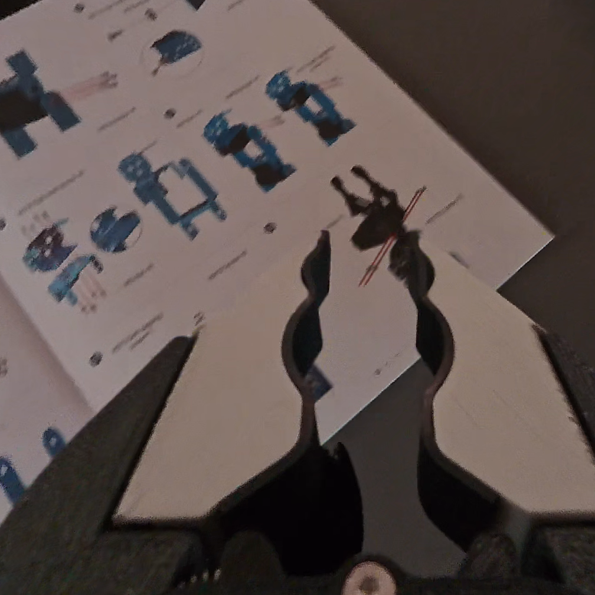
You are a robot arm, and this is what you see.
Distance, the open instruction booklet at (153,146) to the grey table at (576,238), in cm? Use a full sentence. distance from the open instruction booklet at (153,146) to the grey table at (576,238) is roughly 21.5 cm
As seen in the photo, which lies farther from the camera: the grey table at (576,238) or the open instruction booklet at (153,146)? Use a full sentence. Given the grey table at (576,238) and the open instruction booklet at (153,146), the farther one from the lens is the open instruction booklet.
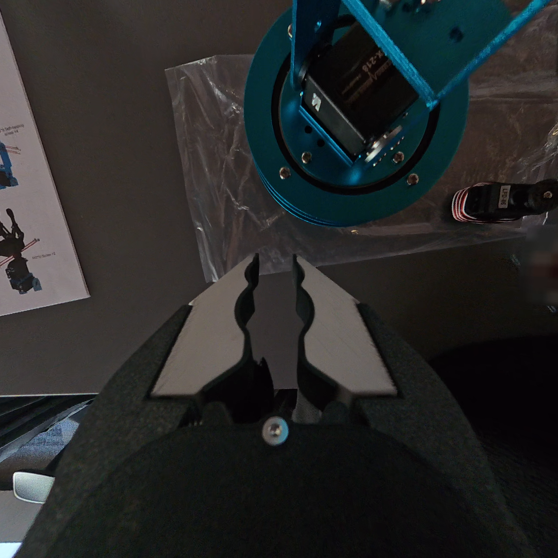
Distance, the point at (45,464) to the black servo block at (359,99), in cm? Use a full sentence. distance from the point at (45,464) to the black servo block at (359,99) is roughly 242.1 cm
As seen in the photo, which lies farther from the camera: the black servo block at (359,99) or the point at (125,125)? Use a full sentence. Given the black servo block at (359,99) and the point at (125,125), the farther one from the lens is the point at (125,125).
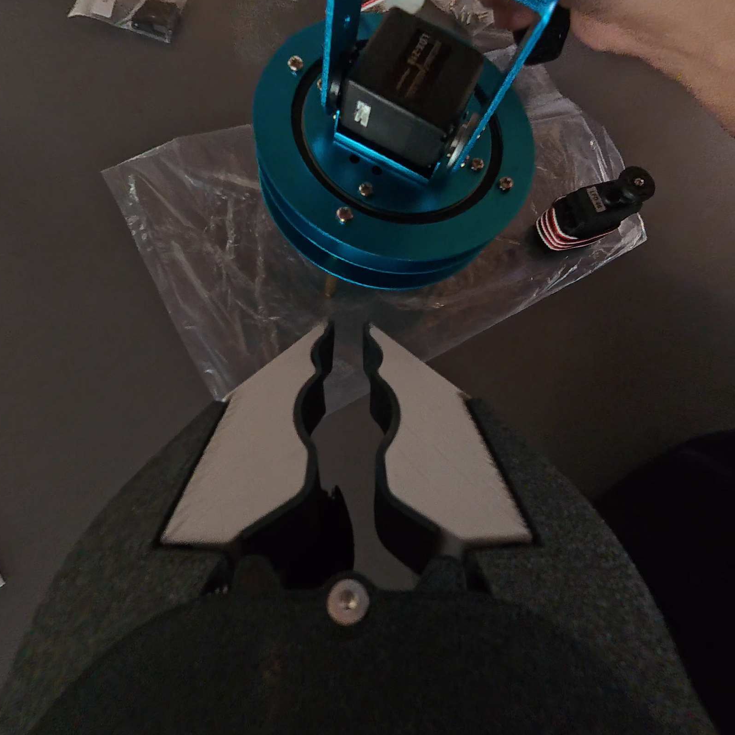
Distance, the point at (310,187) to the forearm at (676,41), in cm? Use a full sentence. distance from the point at (310,187) to the forearm at (676,41) is roughly 19.8 cm
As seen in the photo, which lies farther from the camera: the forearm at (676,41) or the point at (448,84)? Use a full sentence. Given the forearm at (676,41) and the point at (448,84), the farther one from the lens is the forearm at (676,41).
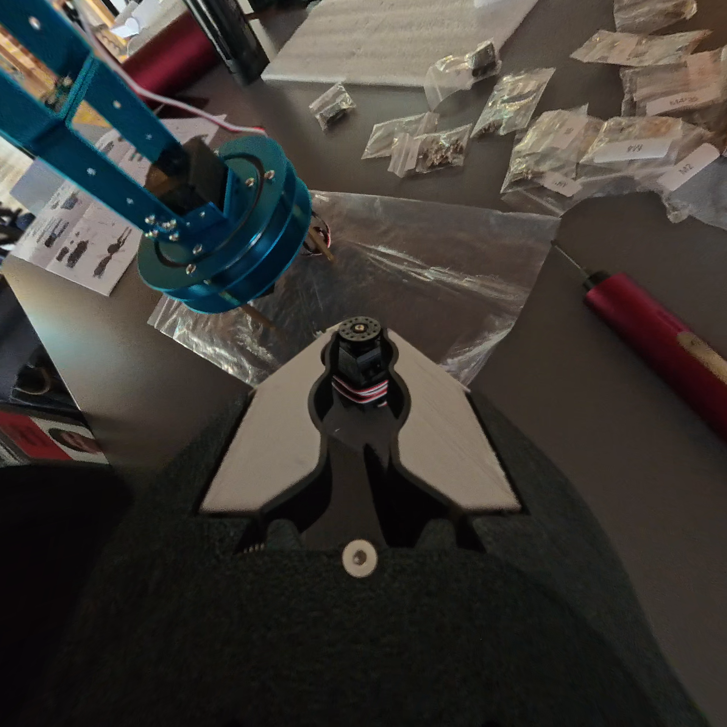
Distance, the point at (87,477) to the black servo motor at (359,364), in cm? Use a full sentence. distance from the point at (87,477) to the black servo motor at (359,364) is roughly 24.4 cm
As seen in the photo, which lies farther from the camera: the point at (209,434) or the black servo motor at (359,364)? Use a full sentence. Given the point at (209,434) and the black servo motor at (359,364), the farther one from the lens is the black servo motor at (359,364).
